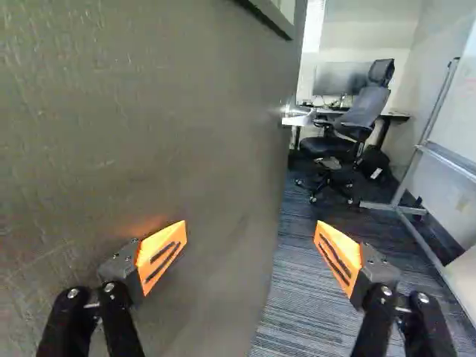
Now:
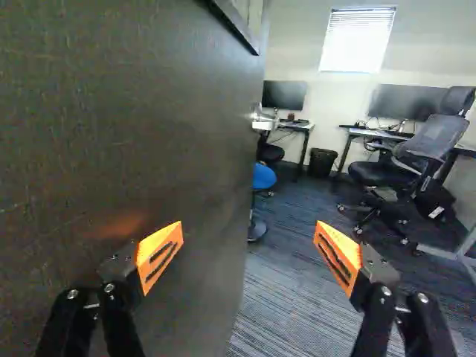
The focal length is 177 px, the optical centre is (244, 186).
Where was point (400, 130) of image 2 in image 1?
[341, 105]
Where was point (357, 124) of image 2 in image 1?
[305, 103]
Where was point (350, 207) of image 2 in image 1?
[306, 180]
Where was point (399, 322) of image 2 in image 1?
on the gripper
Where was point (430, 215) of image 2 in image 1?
[371, 176]
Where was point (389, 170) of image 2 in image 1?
[332, 142]
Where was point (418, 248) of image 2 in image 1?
[361, 205]
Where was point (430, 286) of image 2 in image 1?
[370, 234]
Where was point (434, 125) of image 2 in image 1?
[365, 97]
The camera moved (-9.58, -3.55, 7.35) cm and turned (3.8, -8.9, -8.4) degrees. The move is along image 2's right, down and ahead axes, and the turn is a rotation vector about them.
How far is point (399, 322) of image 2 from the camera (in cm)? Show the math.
Match in image 1: it moves with the camera, so can't triangulate
Depth by eye ≈ 10.6 cm
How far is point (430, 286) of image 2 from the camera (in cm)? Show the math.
Match in image 1: (370, 234)
Lens distortion: too large to triangulate
Depth by eye ≈ 113.4 cm
